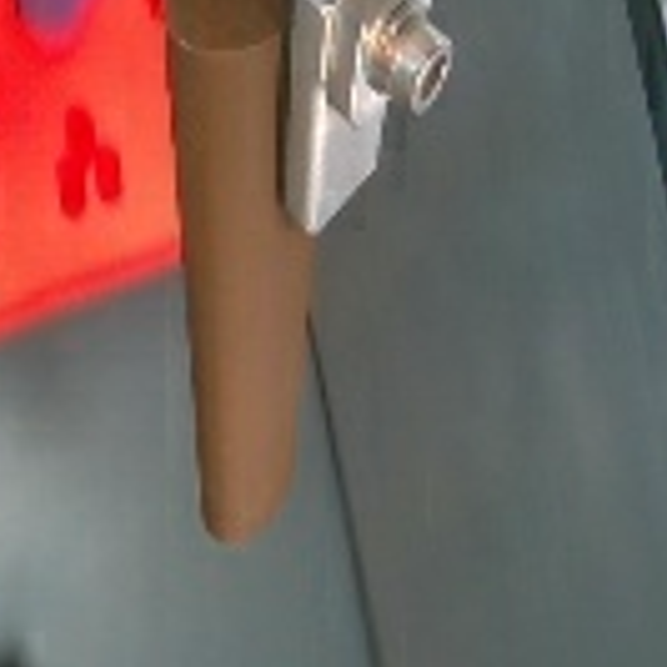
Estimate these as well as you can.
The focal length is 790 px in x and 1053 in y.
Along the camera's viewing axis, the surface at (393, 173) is 18.5 inches out.
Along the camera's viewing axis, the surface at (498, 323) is 18.3 inches out.
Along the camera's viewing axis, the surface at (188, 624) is 17.7 inches out.
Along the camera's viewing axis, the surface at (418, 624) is 19.7 inches out.
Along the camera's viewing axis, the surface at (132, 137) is 15.5 inches out.
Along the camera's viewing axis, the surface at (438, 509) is 19.2 inches out.
